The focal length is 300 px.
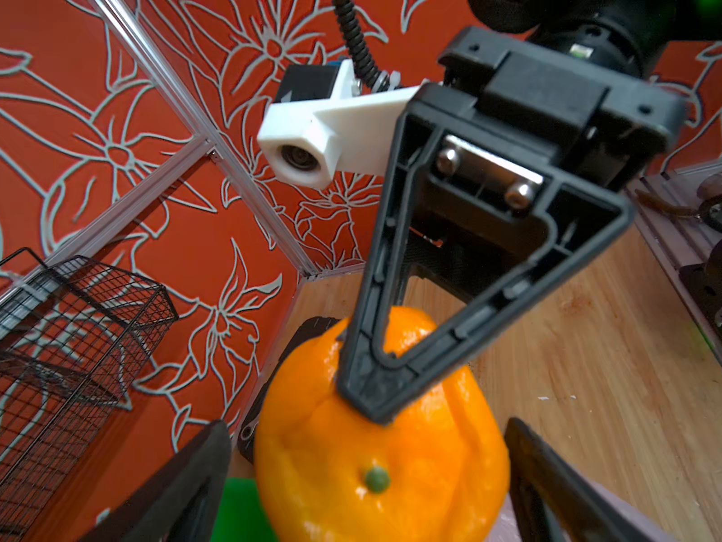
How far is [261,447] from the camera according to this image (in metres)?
0.09

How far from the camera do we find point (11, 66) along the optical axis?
40.5cm

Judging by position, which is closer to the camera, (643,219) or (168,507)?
(168,507)

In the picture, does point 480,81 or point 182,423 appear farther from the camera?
point 182,423

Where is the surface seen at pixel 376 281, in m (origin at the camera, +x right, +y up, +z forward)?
(0.004, -0.003, 0.083)

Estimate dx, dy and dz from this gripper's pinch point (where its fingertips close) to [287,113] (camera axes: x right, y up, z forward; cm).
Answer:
(-3.2, 11.2, 3.4)

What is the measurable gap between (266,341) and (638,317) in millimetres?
693

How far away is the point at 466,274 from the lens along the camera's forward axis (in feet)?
0.47

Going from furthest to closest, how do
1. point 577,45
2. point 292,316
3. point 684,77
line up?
point 292,316
point 684,77
point 577,45

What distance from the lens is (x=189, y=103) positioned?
611mm

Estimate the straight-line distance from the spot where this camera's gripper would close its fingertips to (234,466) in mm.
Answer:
576

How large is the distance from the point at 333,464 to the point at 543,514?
2.21 inches

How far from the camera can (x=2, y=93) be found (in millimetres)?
396

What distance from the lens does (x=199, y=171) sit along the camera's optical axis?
64.1 cm

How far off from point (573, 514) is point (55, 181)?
2.062ft

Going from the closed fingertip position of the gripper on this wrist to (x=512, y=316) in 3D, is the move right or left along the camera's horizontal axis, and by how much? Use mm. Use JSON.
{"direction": "right", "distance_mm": 37}

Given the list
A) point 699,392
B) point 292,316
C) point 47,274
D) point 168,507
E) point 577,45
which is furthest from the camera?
point 292,316

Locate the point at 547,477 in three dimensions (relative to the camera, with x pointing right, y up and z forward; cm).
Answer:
(4.4, -4.6, 7.4)

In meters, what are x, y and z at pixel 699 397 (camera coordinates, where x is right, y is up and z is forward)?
(0.366, -0.127, 0.329)

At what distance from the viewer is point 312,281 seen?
2.797ft

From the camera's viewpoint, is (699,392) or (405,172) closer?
(405,172)

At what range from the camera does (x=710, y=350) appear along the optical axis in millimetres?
349

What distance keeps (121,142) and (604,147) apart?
67.0 cm

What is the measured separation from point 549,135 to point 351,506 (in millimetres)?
103

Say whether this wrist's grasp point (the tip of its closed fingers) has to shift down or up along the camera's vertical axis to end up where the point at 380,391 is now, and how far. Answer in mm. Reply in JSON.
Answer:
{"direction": "up", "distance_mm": 19}

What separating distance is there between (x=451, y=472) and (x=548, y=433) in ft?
1.25

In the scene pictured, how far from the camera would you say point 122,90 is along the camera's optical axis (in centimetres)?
52.8
